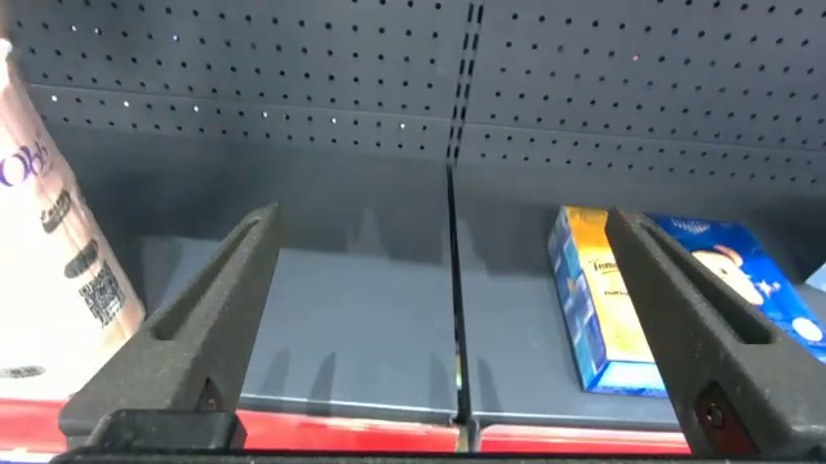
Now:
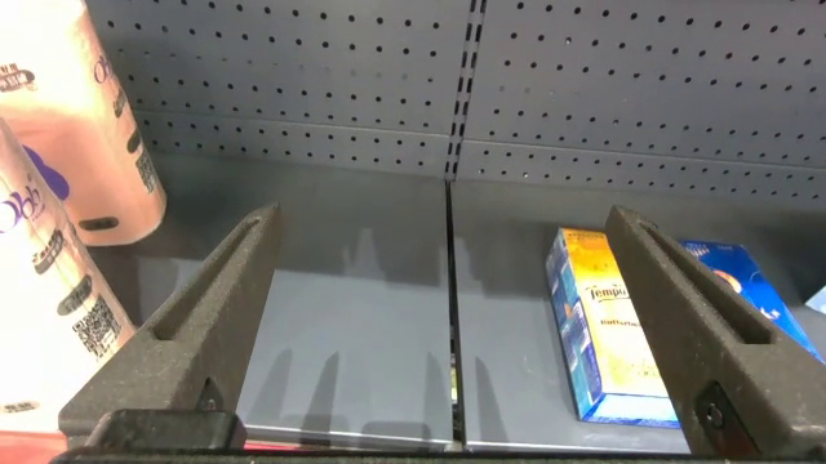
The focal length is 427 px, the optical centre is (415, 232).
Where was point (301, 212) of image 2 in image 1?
[303, 193]
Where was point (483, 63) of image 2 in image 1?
[484, 45]
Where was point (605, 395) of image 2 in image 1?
[610, 362]
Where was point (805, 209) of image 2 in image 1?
[804, 193]
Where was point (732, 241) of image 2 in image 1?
[732, 219]
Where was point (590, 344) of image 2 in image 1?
[594, 314]
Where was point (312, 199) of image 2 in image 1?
[314, 181]
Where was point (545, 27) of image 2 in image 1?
[545, 9]
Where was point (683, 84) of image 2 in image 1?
[682, 65]
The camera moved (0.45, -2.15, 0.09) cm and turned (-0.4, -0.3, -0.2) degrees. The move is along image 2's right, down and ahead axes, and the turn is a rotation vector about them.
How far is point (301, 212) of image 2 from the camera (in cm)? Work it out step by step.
In image 1: (303, 193)
Lens distortion: small
With the camera's turn undone = (303, 193) rotated by (0.4, 0.3, 0.2) degrees = (305, 190)
Disparity in y = 190 − 212 = -22 px
Pixels from centre = 190 − 232 = -42 px
Depth = (focal length × move down − pixels from centre × move ahead) / disparity = (427 × (-2.15) − (-42) × 0.09) / (-22) = (-918.05 − (-3.78)) / (-22) = -914.27 / (-22) = 41.6 cm
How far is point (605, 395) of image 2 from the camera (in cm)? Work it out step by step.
In image 1: (610, 362)
Lens distortion: small
With the camera's turn undone = (610, 362) rotated by (0.4, 0.3, 0.2) degrees = (612, 360)
Disparity in y = 360 − 395 = -35 px
Pixels from centre = 360 − 232 = 128 px
Depth = (focal length × move down − pixels from centre × move ahead) / disparity = (427 × (-2.15) − 128 × 0.09) / (-35) = (-918.05 − 11.52) / (-35) = -929.57 / (-35) = 26.6 cm
